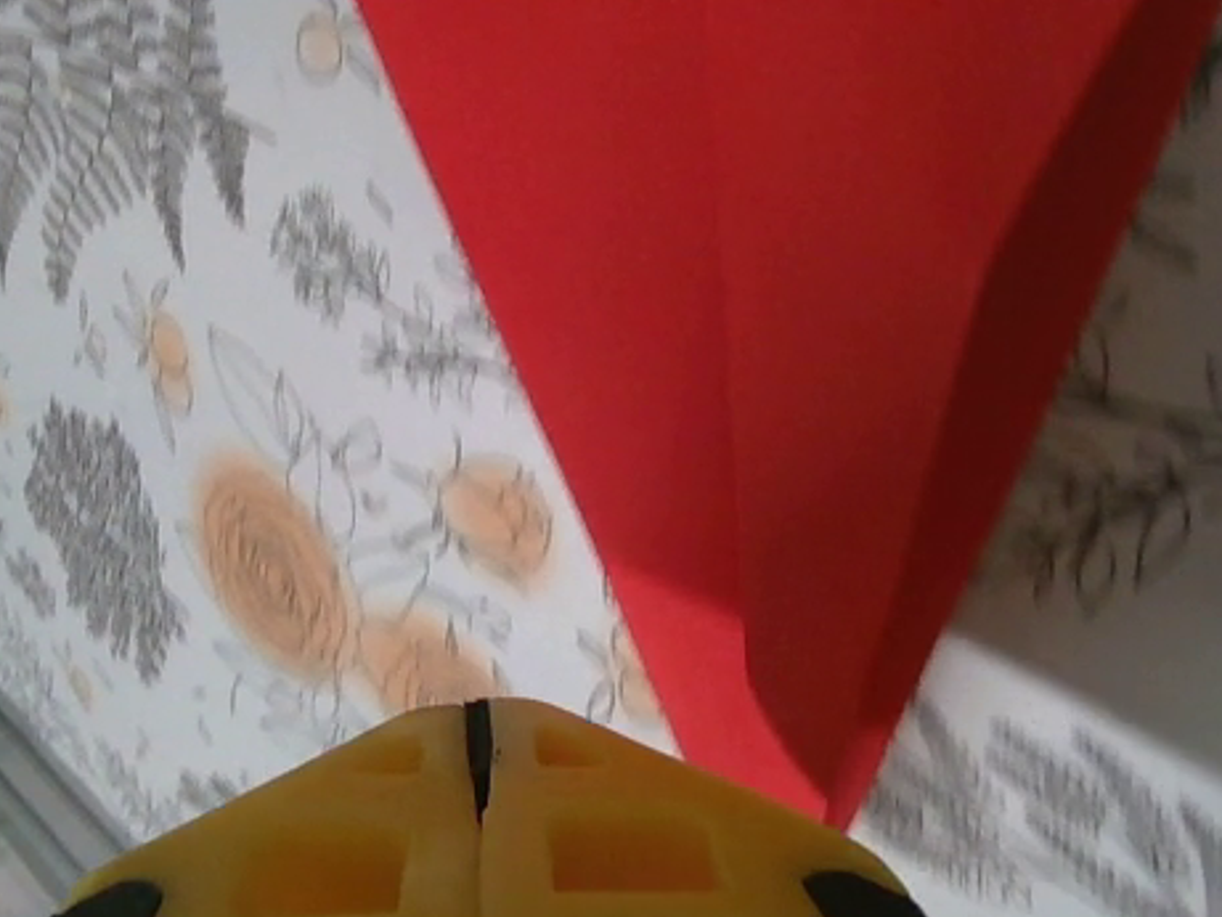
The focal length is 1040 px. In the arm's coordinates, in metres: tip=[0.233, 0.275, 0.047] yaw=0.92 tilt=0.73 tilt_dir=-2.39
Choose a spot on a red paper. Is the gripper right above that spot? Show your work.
Red paper: at (791, 38)
Where the gripper would land: (671, 602)
Gap right in the picture ≈ 0.010 m
Gap up in the picture ≈ 0.061 m
Picture right, in the arm's axes = (cos(yaw), sin(yaw)) = (cos(0.92), sin(0.92)) = (0.606, 0.796)
Picture up, in the arm's axes = (-sin(yaw), cos(yaw)) = (-0.796, 0.606)
Move = gap right * picture right + gap up * picture up = 0.010 * (0.606, 0.796) + 0.061 * (-0.796, 0.606) = (-0.042, 0.045) m
Goal = tip + move = (0.233, 0.275) + (-0.042, 0.045) = (0.191, 0.320) m
Length of the move = sqrt((-0.042)^2 + 0.045^2) = 0.062 m
Lined up (within 0.02 m)? 0.062 >= 0.02, so no
